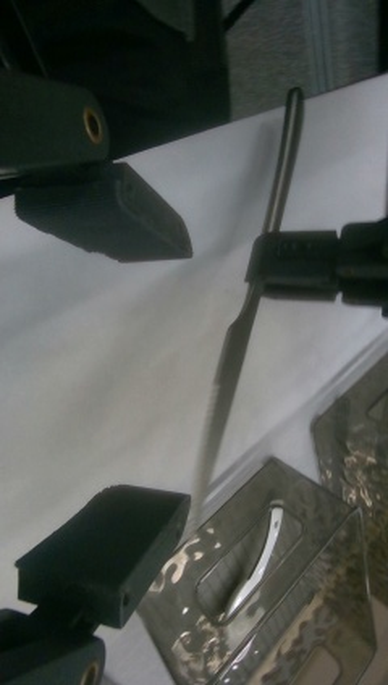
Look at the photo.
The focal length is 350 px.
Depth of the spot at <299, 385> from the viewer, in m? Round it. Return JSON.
{"result_m": 0.29}
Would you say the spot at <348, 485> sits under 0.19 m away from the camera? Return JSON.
{"result": false}
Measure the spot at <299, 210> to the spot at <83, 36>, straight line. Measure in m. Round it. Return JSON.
{"result_m": 0.17}
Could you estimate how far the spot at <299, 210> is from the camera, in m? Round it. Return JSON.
{"result_m": 0.24}
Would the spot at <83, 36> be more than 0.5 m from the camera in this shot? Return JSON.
{"result": false}
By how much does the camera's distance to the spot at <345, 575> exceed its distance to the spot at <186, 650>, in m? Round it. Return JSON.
{"result_m": 0.12}
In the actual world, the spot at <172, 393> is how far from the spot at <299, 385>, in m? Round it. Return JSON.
{"result_m": 0.13}
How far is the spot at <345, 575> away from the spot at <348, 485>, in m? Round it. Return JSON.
{"result_m": 0.08}
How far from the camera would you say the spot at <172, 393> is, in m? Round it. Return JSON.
{"result_m": 0.22}
